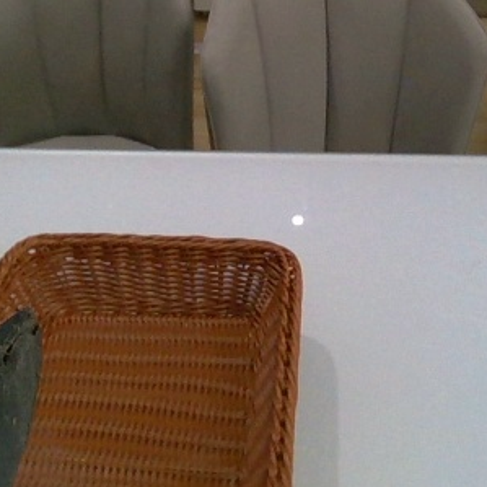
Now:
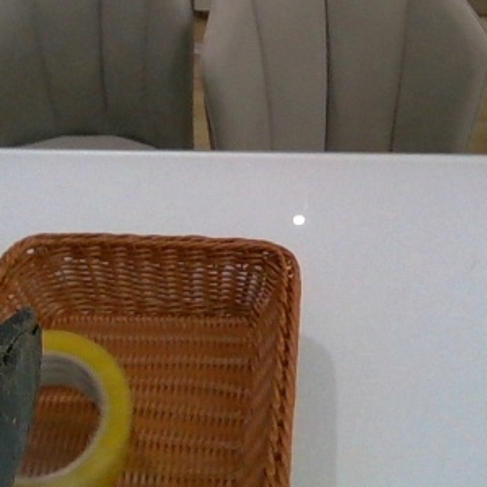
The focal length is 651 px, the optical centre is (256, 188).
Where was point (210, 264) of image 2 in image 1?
[212, 265]
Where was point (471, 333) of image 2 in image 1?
[472, 333]
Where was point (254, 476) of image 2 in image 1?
[257, 476]
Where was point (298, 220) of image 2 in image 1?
[298, 221]
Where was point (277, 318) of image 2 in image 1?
[279, 318]
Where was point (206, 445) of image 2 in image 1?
[207, 445]
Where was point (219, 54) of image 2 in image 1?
[218, 54]
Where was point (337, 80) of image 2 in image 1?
[338, 81]
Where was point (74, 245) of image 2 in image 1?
[75, 245]
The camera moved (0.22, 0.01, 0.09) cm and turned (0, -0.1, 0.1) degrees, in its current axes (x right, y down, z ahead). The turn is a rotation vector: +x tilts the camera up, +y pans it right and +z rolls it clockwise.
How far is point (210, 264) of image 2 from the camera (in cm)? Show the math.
Same point in image 1: (212, 265)
Lens distortion: small
Without the rotation = (212, 265) rotated by (0, 0.1, -0.1) degrees = (213, 265)
Disparity in x = 213 - 210 = 3 px, too small to triangulate
Estimated depth ~ 53.0 cm
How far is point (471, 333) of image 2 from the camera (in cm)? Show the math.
Same point in image 1: (472, 333)
Lens distortion: small
Without the rotation = (472, 333) rotated by (0, 0.1, -0.1) degrees = (474, 333)
Disparity in x = 474 - 471 = 3 px, too small to triangulate
Estimated depth ~ 55.4 cm
